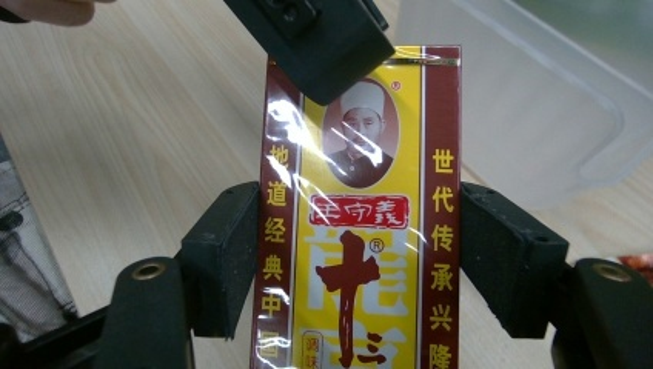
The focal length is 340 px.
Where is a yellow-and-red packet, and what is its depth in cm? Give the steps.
Pixel: (356, 285)
Edges: (262, 206), (459, 208)
Apparent span = √((459 − 262)² + (208 − 206)²) = 197 px
True span ≈ 5.0 cm
Depth = focal length × true span ÷ apparent span = 340 × 5.0 ÷ 197 = 8.6 cm
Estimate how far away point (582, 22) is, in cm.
23.9
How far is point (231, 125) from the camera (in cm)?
21.5
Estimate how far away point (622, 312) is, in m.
0.052
